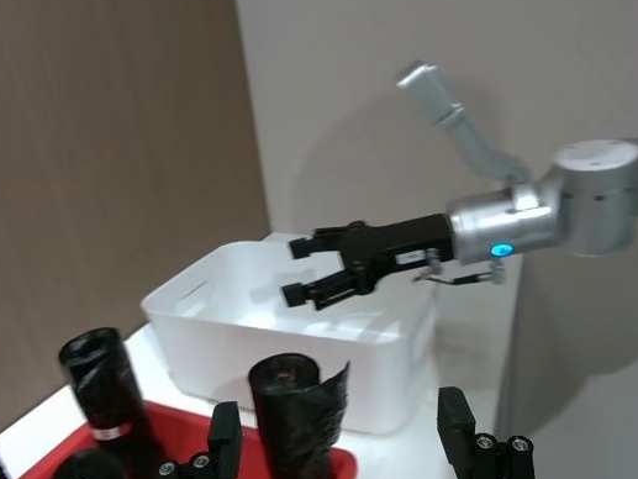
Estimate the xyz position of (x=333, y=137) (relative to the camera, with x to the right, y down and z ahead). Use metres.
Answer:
(0.027, -0.183, 0.883)

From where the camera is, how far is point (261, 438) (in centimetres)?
31.1

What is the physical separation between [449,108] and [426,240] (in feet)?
0.351

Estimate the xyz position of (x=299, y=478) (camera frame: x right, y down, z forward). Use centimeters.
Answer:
(-1.3, 15.5, 31.1)

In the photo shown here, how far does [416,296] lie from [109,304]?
1.338ft

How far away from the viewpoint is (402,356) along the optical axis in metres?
0.432

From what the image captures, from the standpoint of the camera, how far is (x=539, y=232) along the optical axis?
1.258 ft

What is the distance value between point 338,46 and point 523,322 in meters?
0.594

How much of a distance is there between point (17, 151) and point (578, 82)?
73.1 centimetres

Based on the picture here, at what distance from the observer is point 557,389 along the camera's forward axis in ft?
3.018

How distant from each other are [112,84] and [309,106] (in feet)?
1.155

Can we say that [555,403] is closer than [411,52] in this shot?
No

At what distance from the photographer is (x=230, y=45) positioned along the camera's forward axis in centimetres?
85.4

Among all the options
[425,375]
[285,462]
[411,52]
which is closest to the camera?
[285,462]

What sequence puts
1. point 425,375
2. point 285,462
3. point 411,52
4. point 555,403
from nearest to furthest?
point 285,462, point 425,375, point 411,52, point 555,403

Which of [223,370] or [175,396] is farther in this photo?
[175,396]

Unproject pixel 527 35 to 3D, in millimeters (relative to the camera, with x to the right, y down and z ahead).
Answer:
(299, -292, 699)

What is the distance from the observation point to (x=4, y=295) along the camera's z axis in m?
0.522

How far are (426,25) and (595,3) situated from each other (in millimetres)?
227

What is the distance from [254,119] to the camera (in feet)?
3.071

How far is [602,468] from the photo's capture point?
0.945 m

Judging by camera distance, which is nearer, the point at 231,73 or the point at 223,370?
the point at 223,370

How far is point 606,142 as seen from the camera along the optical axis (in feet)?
1.277
